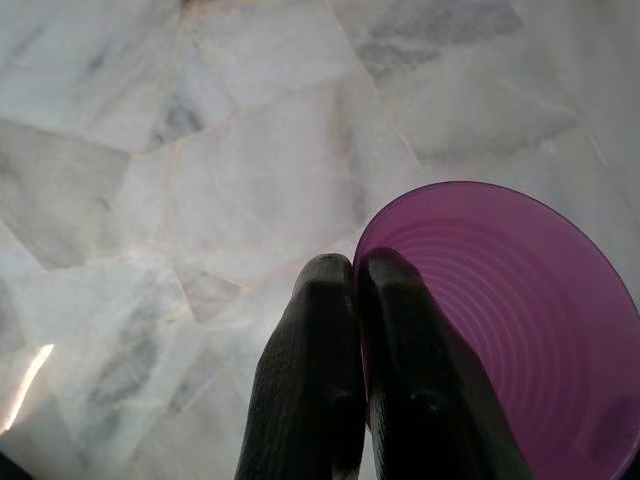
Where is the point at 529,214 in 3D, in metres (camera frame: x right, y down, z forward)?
(0.063, -0.008, 0.124)

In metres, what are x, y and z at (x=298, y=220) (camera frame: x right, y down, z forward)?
(-0.044, -0.033, 0.729)

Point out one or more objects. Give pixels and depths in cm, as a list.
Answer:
- marble floor [151,150]: 80.9 cm

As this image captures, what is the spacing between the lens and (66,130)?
0.851m

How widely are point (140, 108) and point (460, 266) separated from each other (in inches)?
33.65

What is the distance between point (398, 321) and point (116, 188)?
2.858ft

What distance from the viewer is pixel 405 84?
0.732 metres

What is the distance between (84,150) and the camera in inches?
33.08

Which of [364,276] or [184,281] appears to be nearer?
[364,276]

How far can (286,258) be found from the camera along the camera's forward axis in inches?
28.54

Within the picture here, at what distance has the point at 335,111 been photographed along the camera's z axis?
0.750 m

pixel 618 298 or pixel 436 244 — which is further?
pixel 436 244

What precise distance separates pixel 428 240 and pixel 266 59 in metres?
0.771

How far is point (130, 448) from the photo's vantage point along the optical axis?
0.762m

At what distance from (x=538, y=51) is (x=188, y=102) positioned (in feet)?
2.243

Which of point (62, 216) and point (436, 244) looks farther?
point (62, 216)

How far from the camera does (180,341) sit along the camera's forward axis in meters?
0.747

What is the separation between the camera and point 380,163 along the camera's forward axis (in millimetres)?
717
